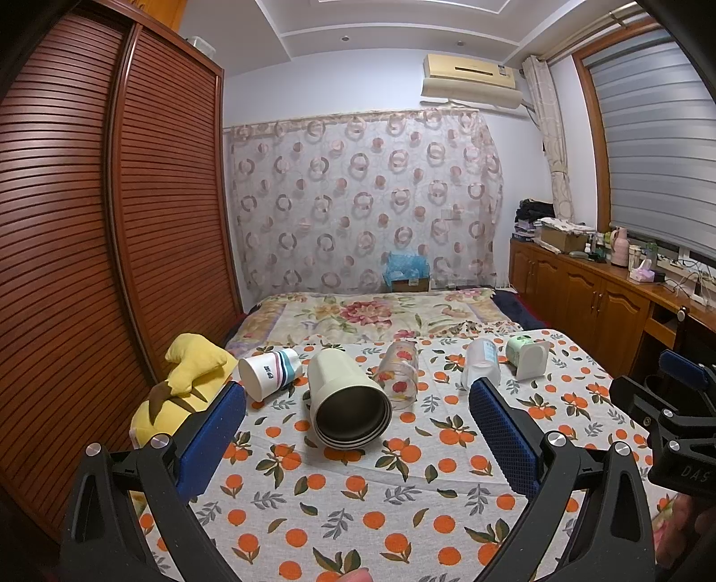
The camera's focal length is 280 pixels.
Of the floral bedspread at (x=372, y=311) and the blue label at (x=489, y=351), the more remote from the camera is the floral bedspread.
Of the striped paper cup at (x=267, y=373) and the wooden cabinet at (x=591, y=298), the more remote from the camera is the wooden cabinet.
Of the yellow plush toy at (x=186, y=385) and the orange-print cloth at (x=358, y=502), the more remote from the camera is the yellow plush toy.
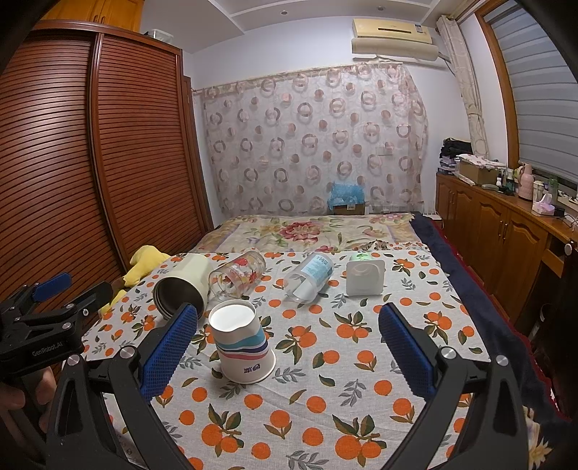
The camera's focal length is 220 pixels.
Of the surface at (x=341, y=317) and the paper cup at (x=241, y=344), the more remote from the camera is the surface at (x=341, y=317).
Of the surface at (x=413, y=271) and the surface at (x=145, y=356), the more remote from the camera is the surface at (x=413, y=271).
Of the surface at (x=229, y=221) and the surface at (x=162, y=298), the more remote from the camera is the surface at (x=229, y=221).
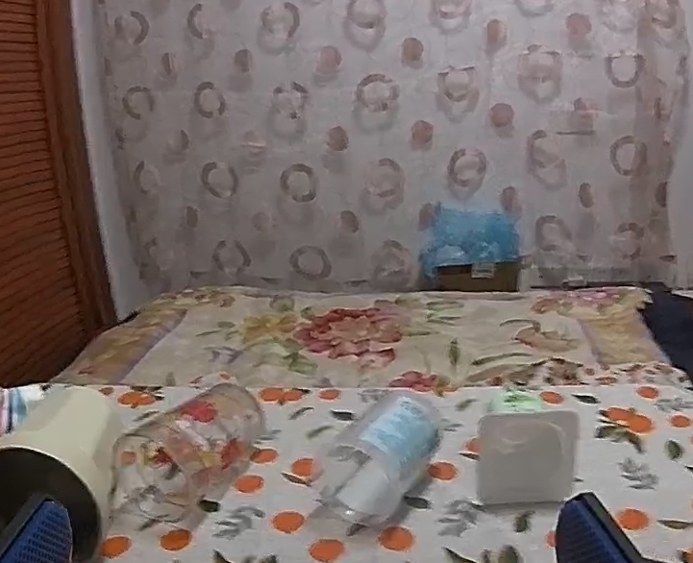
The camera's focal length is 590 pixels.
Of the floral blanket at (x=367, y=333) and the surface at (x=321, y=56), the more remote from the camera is the surface at (x=321, y=56).
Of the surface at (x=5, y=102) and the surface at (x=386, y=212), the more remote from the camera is the surface at (x=386, y=212).
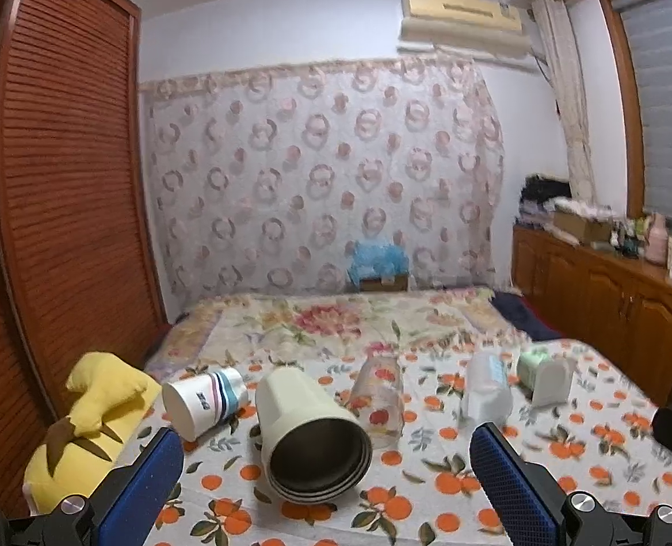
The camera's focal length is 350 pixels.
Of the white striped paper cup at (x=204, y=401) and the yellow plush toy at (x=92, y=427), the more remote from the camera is the yellow plush toy.
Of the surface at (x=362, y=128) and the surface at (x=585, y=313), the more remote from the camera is the surface at (x=362, y=128).
